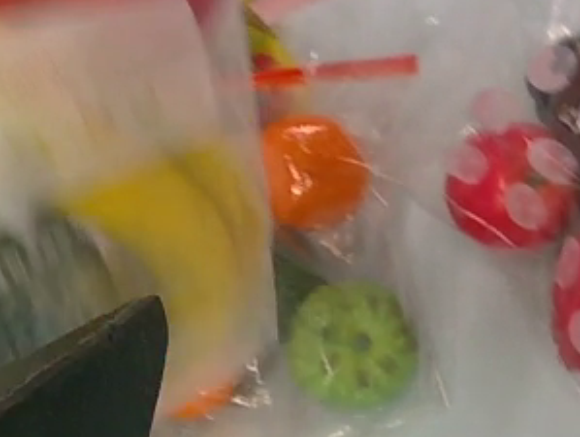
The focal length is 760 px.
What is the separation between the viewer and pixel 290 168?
0.474m

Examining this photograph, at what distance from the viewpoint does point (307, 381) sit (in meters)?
0.429

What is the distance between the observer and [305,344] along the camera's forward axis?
16.88 inches

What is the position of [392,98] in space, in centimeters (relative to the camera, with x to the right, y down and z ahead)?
(7.1, -8.1, 51.4)

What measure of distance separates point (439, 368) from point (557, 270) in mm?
105

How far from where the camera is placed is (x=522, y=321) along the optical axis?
1.423 feet

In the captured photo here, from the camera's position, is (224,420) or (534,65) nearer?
(534,65)

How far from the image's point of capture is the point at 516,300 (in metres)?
0.442

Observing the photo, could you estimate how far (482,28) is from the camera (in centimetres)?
53.5

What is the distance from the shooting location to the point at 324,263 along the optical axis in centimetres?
47.0

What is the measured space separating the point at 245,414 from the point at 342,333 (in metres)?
0.108

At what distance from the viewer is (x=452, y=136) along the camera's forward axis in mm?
499

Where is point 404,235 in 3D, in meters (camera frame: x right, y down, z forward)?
(0.073, 0.011, 0.474)

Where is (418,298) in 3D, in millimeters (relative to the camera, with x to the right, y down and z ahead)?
(81, 50, 470)

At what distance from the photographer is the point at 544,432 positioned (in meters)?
0.394

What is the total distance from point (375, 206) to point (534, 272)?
106mm

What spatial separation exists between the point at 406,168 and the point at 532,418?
0.176 m

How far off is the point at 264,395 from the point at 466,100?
0.783 ft

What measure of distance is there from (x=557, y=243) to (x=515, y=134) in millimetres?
61
